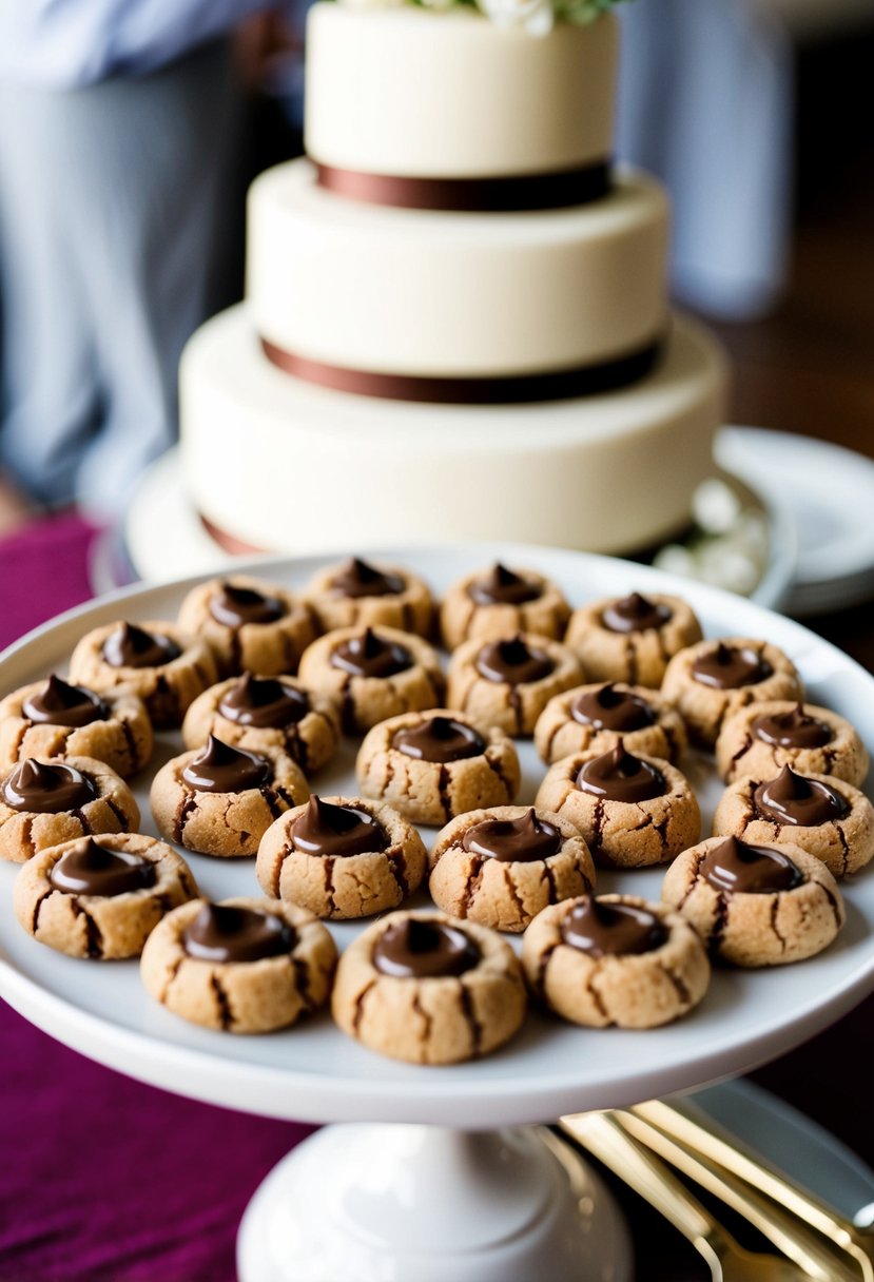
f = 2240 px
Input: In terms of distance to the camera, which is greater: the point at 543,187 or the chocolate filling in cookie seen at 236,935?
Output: The point at 543,187.
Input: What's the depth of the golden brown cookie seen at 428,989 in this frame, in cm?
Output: 55.1 cm.
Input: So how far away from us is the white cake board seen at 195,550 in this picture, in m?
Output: 0.912 m.
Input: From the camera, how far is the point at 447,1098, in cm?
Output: 53.2 cm.
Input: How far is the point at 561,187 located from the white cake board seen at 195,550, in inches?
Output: 8.2 in.
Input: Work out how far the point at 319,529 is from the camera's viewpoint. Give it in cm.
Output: 86.6 cm.
